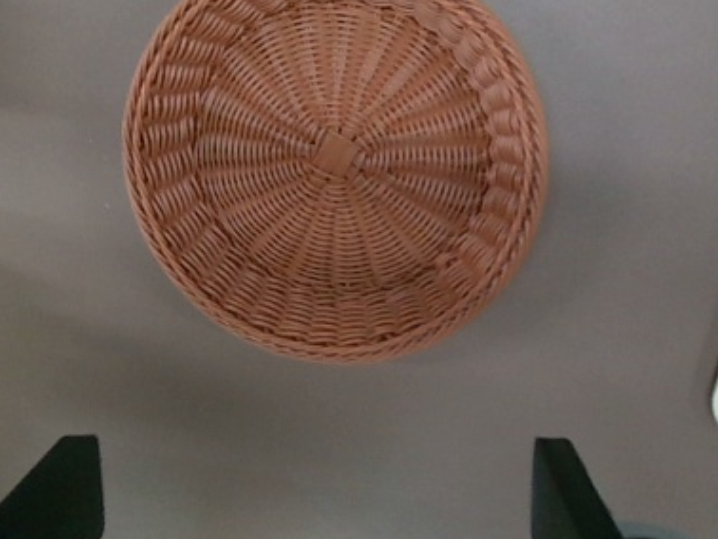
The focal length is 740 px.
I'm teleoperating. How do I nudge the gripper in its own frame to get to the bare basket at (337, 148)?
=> 15 millimetres left, then 35 millimetres up, then 389 millimetres forward.
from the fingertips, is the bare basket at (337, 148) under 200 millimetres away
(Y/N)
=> N.
